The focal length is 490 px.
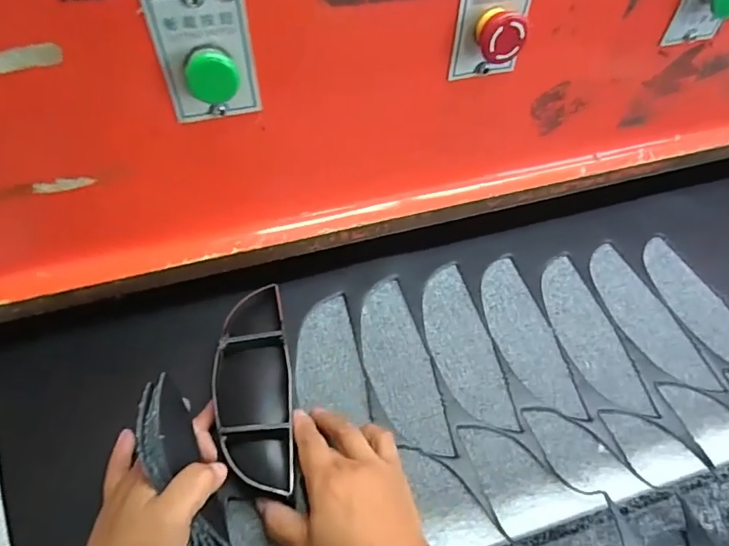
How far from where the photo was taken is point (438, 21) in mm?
363

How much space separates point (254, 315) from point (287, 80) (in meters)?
0.214

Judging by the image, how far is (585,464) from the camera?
0.410 m

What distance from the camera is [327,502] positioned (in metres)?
0.329

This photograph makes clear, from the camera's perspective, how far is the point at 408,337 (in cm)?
48.0

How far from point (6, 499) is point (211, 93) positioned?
34.8cm

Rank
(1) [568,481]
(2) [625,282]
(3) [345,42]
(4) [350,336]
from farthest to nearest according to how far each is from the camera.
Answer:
(2) [625,282] → (4) [350,336] → (1) [568,481] → (3) [345,42]

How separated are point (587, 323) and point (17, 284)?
522 mm

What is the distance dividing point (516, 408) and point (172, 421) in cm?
28.5

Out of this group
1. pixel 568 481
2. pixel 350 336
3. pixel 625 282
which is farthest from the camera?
pixel 625 282

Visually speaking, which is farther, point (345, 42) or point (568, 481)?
point (568, 481)

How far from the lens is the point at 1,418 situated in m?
0.424

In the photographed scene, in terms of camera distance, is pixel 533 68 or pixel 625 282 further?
pixel 625 282

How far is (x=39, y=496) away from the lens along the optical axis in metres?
0.417

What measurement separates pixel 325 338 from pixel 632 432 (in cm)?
28.5

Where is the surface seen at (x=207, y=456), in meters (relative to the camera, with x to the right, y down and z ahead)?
(-0.114, 0.134, 0.361)

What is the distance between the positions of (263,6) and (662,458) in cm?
46.5

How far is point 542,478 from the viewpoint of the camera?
0.401m

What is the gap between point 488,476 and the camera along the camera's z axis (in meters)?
0.401

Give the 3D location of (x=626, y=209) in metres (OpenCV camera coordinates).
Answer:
(0.306, -0.074, 0.575)

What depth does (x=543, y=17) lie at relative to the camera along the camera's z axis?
394 mm

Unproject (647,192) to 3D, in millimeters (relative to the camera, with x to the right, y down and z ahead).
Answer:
(334, -95, 580)

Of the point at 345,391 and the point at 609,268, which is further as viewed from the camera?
the point at 609,268
